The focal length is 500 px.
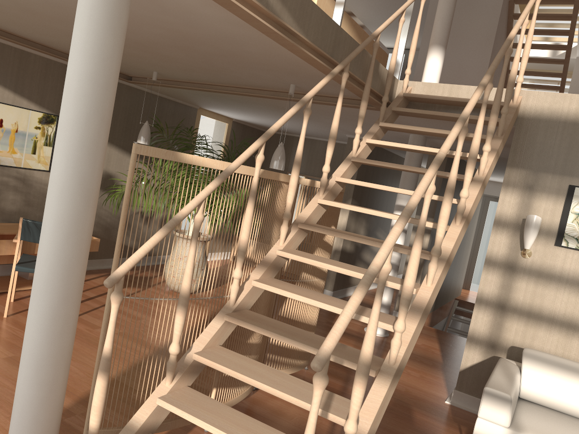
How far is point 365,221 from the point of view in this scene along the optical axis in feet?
25.9

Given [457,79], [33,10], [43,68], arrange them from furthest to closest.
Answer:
[457,79] → [43,68] → [33,10]

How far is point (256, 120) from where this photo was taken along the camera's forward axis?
25.3 ft

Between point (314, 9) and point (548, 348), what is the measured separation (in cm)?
312

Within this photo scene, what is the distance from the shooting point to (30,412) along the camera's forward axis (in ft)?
6.91

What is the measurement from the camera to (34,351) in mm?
2085

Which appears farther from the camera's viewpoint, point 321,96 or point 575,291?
point 321,96

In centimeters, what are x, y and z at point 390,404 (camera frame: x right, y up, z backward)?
(82, -151, -403)

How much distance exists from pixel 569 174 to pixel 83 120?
141 inches

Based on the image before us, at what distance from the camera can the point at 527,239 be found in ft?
12.9

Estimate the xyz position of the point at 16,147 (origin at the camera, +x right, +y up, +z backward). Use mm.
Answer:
(-2844, 720, -5216)

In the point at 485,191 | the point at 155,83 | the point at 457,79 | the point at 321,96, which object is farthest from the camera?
the point at 485,191

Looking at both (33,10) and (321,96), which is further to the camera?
(321,96)

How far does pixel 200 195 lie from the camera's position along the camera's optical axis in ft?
7.63

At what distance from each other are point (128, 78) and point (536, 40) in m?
9.43

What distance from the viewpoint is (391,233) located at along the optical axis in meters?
1.92

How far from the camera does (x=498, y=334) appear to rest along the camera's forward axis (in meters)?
4.15

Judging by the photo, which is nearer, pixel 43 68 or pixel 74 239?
pixel 74 239

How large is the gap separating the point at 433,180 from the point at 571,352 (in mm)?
2560

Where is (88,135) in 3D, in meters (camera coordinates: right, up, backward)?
(-0.81, 0.33, -2.03)

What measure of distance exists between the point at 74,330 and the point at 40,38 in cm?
378

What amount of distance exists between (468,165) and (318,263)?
1067mm

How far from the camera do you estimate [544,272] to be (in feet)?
13.1
